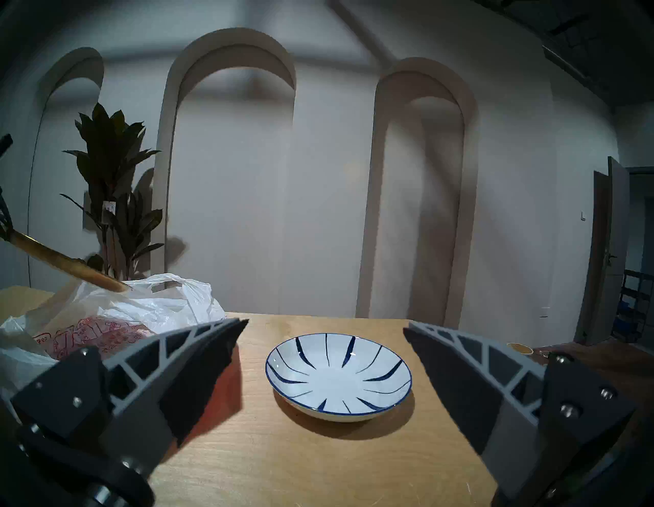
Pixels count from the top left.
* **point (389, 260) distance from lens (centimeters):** 187
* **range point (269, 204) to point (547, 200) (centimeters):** 221
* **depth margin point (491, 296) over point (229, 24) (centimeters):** 51
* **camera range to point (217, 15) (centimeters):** 128
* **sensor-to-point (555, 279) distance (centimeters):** 189
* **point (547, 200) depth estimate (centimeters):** 178
